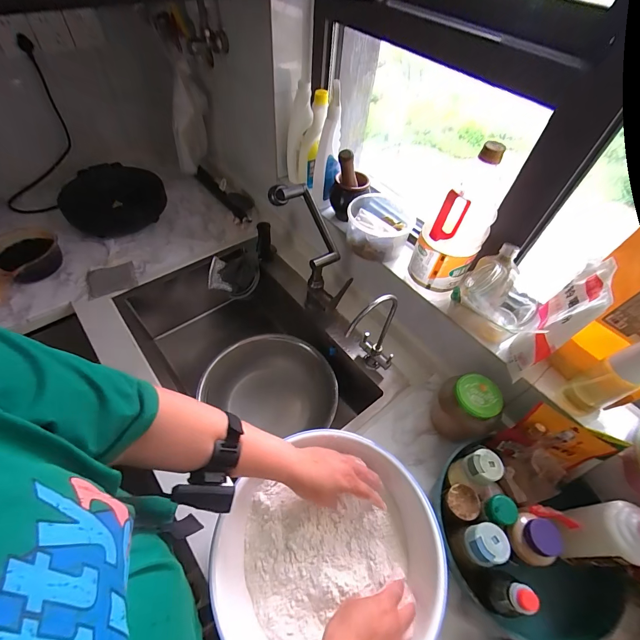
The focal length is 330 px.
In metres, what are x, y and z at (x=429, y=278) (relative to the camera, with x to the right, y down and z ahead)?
(0.216, -0.081, 0.646)

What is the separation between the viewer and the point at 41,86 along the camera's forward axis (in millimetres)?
1004

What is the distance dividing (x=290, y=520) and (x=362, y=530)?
0.394 feet

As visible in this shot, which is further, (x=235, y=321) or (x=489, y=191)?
(x=235, y=321)

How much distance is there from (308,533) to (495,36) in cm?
79.8

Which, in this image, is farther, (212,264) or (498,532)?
(212,264)

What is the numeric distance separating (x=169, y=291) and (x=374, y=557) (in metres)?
0.773

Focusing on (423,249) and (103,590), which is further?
(423,249)

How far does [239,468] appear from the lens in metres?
0.421

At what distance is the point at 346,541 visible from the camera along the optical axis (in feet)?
1.734

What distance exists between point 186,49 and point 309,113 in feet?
1.261

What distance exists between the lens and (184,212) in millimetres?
1013

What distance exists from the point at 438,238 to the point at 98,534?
1.962ft

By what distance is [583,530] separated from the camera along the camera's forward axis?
0.487 m

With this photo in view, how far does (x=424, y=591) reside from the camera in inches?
19.36

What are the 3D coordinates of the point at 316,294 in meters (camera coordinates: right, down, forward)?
(-0.009, -0.062, 0.801)

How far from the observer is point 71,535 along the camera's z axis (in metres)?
0.202

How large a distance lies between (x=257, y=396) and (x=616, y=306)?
75.4 cm

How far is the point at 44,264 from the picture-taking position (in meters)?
0.838

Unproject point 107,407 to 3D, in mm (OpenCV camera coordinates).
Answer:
(-195, 80, 301)

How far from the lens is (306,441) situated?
1.817 feet

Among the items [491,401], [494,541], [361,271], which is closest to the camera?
[494,541]

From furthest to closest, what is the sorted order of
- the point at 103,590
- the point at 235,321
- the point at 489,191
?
the point at 235,321 → the point at 489,191 → the point at 103,590
